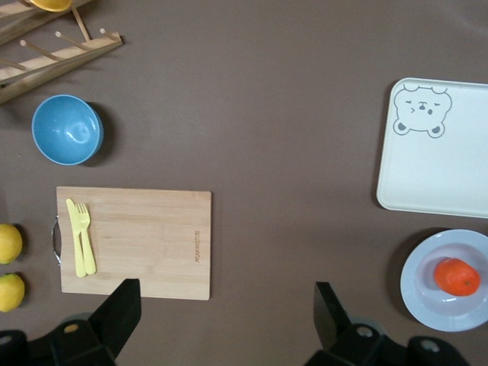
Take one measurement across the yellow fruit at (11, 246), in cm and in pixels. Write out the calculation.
True span ~ 7.7 cm
Edges: (11, 225), (11, 261)
Span in pixels = 261 - 225 = 36 px
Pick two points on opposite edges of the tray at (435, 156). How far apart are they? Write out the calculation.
True span ~ 26.8 cm
Edges: (431, 213), (443, 81)
Span in pixels = sqrt((443 - 431)**2 + (213 - 81)**2) = 133 px
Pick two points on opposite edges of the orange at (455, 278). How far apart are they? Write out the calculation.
True span ~ 6.8 cm
Edges: (449, 293), (464, 262)
Span in pixels = sqrt((464 - 449)**2 + (293 - 262)**2) = 34 px
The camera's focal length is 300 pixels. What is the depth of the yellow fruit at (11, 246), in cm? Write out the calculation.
Distance = focal length * true span / span in pixels = 300 * 7.7 / 36 = 64.2 cm
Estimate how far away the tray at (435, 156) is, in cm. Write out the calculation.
Distance = focal length * true span / span in pixels = 300 * 26.8 / 133 = 60.5 cm
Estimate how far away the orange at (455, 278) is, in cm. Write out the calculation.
Distance = focal length * true span / span in pixels = 300 * 6.8 / 34 = 60.0 cm
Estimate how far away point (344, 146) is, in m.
0.607
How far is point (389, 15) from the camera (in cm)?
57.4
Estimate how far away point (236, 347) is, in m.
0.665
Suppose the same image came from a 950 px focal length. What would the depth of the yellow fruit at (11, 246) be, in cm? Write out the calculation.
Distance = focal length * true span / span in pixels = 950 * 7.7 / 36 = 203.2 cm
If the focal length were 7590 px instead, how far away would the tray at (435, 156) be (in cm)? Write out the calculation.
Distance = focal length * true span / span in pixels = 7590 * 26.8 / 133 = 1529.4 cm
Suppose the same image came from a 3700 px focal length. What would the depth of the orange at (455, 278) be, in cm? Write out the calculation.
Distance = focal length * true span / span in pixels = 3700 * 6.8 / 34 = 740.0 cm
